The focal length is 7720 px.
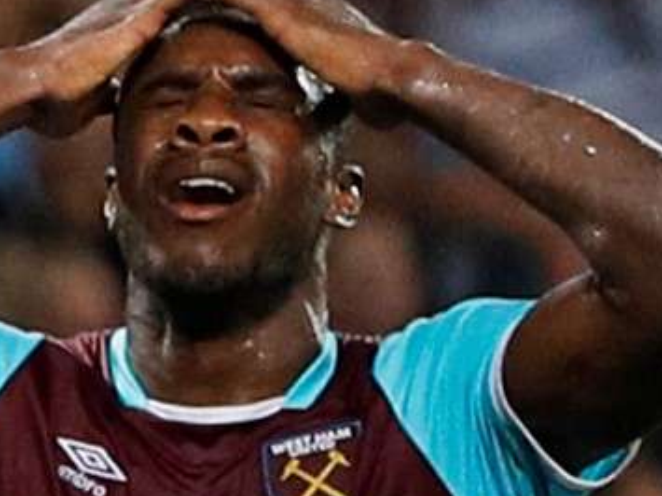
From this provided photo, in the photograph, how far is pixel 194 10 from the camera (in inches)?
403

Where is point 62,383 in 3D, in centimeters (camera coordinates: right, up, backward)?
(-36, -18, -1045)

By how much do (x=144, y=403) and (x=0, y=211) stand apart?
27.6 feet

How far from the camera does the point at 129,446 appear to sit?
33.7ft

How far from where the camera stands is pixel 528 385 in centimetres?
994

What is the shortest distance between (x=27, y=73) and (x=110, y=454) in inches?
20.3

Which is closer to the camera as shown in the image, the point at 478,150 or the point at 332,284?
the point at 478,150

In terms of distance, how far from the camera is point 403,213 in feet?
61.9

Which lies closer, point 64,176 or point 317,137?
point 317,137

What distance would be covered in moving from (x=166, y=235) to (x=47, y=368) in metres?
0.53

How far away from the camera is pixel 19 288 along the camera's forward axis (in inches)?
716

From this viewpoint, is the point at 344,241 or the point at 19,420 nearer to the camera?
the point at 19,420

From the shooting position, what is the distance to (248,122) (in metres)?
10.1

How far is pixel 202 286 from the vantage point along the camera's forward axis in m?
10.1

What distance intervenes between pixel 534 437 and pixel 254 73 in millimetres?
614

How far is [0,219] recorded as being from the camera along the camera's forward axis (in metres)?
18.7

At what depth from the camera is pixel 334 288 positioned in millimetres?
17940

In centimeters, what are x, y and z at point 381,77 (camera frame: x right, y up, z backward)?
(7, 22, -1009)

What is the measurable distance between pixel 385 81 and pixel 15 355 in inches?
28.8

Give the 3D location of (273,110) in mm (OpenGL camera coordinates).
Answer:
(-76, 180, -10135)

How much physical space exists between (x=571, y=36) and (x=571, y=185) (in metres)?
9.76
